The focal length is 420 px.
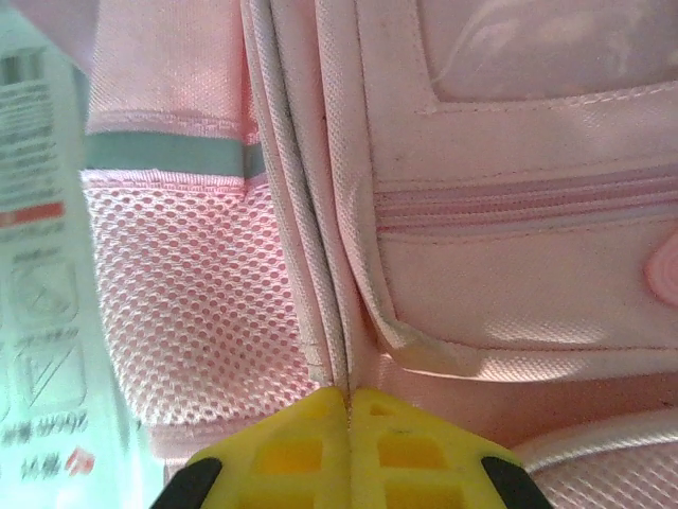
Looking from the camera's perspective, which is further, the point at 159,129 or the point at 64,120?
the point at 64,120

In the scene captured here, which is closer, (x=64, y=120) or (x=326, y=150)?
(x=326, y=150)

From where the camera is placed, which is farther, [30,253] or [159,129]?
[30,253]

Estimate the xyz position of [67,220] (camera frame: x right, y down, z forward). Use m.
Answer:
(-0.110, -0.016, 0.168)

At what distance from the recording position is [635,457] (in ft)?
0.302

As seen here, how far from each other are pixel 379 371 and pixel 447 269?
3.0 cm

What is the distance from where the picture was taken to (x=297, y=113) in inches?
3.85

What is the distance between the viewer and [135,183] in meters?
0.109

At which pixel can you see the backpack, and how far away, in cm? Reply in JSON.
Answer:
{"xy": [509, 276], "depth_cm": 9.9}

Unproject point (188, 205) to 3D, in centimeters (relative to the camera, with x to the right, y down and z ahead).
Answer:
(-4.0, -1.4, 11.1)

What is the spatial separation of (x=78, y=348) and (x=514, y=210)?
0.541 feet

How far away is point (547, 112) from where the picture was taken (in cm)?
10.3

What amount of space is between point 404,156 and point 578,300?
2.11 inches

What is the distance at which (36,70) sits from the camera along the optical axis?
17.5 centimetres

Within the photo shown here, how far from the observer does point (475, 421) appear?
0.105m

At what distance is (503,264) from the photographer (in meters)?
0.100

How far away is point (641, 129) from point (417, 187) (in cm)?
5.5

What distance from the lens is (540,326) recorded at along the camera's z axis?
9.6 centimetres
